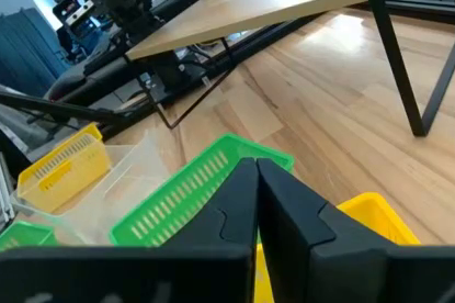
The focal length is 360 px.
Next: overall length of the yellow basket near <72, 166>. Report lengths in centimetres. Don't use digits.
fourteen centimetres

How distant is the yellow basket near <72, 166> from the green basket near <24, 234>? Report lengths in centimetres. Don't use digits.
fourteen centimetres

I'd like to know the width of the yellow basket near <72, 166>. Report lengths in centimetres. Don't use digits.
eight centimetres

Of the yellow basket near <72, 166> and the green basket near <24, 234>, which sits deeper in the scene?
the yellow basket

